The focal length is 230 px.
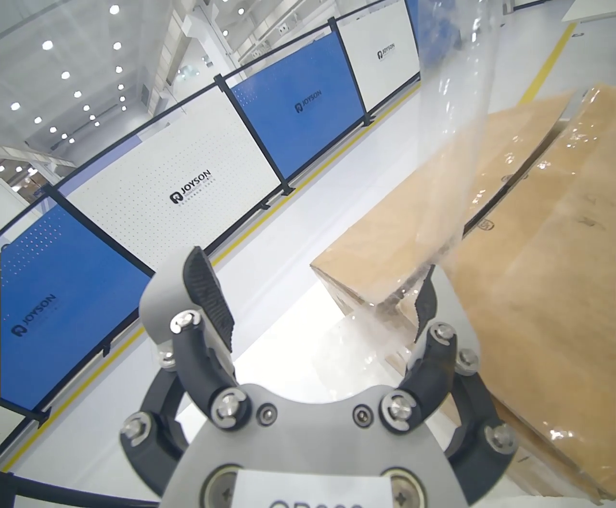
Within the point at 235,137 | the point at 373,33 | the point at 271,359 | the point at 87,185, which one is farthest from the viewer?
the point at 373,33

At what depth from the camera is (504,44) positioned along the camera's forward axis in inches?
106.28

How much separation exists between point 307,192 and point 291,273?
1038 mm

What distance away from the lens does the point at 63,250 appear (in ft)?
4.91

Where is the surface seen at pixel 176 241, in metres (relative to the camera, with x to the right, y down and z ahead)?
(-1.161, -0.104, 1.912)

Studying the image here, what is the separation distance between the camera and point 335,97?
2.43 m

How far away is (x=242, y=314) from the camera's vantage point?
1411 mm

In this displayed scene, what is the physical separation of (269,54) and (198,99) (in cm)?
79.4

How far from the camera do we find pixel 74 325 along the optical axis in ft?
5.34

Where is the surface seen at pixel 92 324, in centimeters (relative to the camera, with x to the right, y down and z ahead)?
(-173.8, 55.3, 169.6)

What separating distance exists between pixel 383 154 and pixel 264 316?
168.4cm

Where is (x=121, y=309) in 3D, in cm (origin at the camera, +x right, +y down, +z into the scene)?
(-156.6, 45.2, 179.4)

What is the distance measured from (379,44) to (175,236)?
9.931 ft

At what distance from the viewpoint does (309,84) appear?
2225mm

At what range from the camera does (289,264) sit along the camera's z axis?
1.55 metres

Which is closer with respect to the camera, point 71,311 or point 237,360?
point 237,360

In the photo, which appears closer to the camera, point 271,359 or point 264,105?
point 271,359

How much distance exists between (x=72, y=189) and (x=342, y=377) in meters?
2.13

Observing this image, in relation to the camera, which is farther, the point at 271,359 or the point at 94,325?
the point at 94,325

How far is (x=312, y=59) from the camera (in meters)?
2.16

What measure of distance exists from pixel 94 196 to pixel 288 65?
195.0 cm

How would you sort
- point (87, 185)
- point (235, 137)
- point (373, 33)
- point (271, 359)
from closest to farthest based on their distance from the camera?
point (271, 359), point (87, 185), point (235, 137), point (373, 33)

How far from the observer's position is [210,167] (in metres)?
1.91
